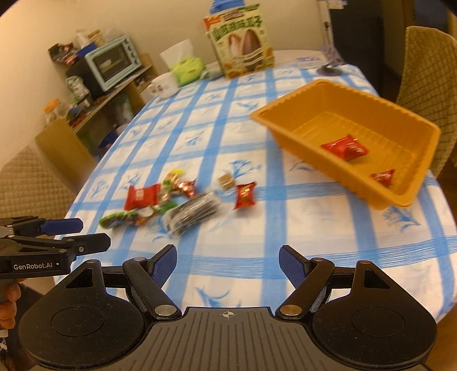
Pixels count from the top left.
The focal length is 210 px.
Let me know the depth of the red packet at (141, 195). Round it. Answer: Roughly 35 cm.
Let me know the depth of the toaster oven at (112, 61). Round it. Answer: Roughly 106 cm.
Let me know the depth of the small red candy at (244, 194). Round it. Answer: Roughly 29 cm.
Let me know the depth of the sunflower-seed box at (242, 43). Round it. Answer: Roughly 56 cm.
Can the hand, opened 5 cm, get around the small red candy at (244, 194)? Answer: Yes.
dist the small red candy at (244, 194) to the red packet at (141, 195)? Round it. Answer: Roughly 18 cm.
